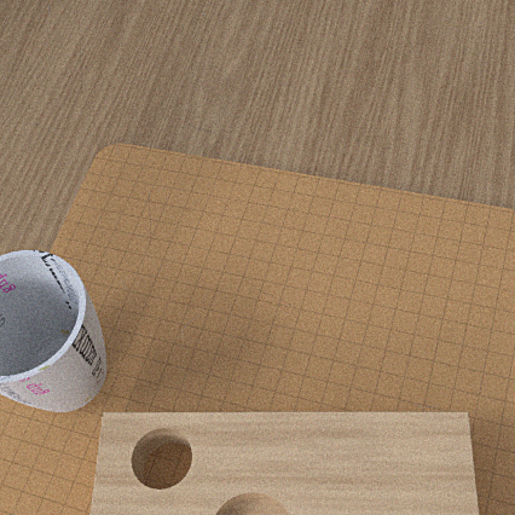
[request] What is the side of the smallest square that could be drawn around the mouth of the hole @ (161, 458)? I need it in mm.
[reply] 32 millimeters
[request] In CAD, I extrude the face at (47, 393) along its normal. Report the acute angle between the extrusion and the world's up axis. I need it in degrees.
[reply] 83 deg
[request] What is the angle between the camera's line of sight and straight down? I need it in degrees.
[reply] 31 deg
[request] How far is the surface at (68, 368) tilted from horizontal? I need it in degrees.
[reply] 86 deg
